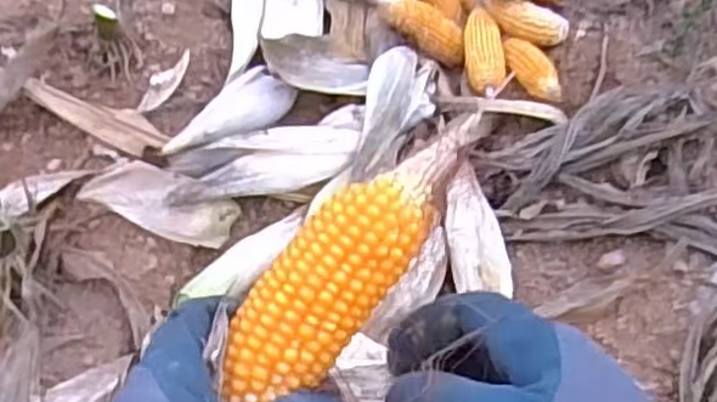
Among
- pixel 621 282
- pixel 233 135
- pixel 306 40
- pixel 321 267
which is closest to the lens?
pixel 321 267

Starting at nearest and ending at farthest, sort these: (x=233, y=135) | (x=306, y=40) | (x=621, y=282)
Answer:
(x=621, y=282) < (x=233, y=135) < (x=306, y=40)

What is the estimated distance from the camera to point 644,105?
3.106 ft

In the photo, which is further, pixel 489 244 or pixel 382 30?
pixel 382 30

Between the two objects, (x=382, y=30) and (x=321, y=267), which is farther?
(x=382, y=30)

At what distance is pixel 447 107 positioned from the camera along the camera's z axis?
1034mm

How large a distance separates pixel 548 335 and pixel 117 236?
0.62 metres

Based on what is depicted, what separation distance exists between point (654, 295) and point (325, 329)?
0.61 metres

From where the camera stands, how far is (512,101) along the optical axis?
1.01m

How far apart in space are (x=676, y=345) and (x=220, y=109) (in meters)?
0.54

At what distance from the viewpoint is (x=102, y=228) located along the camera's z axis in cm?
84.9

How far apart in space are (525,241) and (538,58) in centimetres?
25.8

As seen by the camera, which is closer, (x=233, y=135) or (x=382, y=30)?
(x=233, y=135)

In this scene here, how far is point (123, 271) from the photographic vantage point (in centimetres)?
81.5

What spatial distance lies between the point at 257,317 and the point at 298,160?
24.25 inches

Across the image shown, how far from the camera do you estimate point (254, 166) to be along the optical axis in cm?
90.9

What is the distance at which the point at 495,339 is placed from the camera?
0.32 meters

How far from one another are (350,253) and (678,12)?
899mm

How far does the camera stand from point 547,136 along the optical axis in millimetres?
940

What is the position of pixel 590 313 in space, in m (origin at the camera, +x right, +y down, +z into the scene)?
(0.231, 0.113, 0.845)

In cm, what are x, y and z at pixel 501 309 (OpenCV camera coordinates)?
(5.4, 4.1, 32.1)

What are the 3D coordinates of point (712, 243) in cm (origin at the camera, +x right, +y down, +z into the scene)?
(35.5, 4.3, 84.7)

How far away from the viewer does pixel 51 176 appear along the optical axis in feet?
2.75
